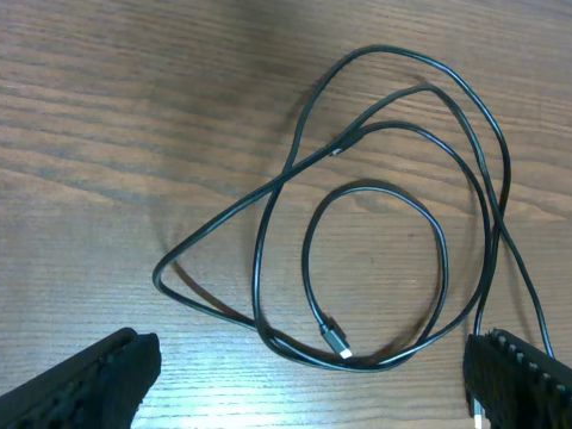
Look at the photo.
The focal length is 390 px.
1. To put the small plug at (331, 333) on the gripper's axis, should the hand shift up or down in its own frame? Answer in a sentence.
For pointing at the small plug at (331, 333), the required vertical shift in the end effector's frame is down.
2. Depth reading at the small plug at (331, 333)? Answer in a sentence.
The small plug at (331, 333) lies at roughly 0.278 m from the camera.
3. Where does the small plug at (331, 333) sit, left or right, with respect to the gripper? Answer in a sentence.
To center on the small plug at (331, 333), the arm must translate right.
